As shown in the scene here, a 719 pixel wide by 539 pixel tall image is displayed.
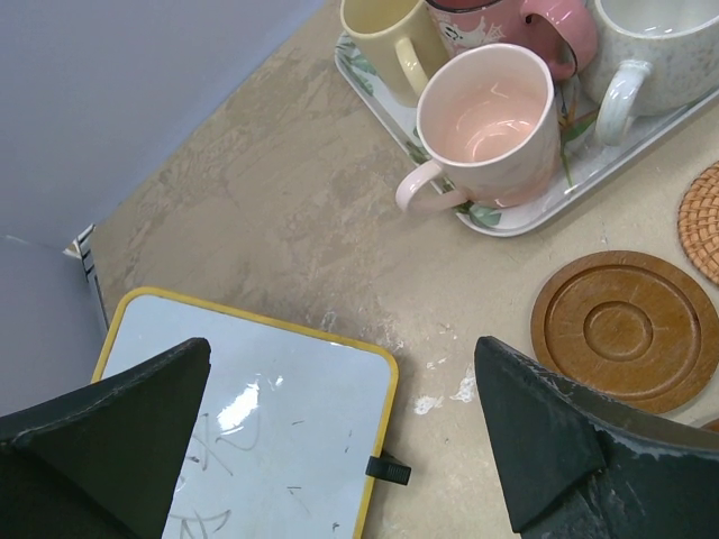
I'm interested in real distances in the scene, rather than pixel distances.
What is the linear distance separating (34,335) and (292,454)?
395 mm

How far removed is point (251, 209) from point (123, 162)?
23.6 cm

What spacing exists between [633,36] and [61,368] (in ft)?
2.046

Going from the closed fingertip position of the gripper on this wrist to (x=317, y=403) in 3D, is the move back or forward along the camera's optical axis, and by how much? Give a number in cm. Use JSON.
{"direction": "forward", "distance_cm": 17.2}

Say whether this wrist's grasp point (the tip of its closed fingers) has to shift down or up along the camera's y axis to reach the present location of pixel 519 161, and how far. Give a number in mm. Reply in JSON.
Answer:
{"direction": "up", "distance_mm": 96}

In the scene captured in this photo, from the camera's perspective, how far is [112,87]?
50.3 centimetres

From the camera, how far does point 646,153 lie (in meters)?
0.313

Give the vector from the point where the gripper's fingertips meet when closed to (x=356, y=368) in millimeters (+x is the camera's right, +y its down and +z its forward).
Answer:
(2, 46, 178)

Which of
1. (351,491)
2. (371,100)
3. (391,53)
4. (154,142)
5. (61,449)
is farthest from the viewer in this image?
(154,142)

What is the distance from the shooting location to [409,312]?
1.196 feet

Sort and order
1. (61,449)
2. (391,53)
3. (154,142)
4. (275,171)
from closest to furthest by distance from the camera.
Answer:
(61,449), (391,53), (275,171), (154,142)

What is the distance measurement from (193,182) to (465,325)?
1.250 feet

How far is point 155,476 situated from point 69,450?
3.7cm

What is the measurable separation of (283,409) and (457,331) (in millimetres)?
144

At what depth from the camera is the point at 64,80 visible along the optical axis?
1.554 feet

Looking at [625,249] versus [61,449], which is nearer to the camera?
[61,449]

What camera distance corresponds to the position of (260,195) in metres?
0.478

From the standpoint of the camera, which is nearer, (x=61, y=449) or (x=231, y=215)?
(x=61, y=449)

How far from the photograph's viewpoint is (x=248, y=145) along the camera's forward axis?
0.509 metres

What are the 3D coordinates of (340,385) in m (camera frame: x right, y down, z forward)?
(-0.018, 0.083, 0.323)

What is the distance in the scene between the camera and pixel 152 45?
489 millimetres

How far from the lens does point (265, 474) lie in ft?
1.011

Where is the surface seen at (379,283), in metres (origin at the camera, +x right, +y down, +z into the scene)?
(0.012, 0.009, 0.384)

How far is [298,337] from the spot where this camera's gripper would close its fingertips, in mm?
184

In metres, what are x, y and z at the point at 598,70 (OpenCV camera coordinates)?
(0.151, -0.132, 0.281)

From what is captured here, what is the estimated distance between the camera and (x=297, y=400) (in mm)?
319

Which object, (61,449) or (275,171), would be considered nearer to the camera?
(61,449)
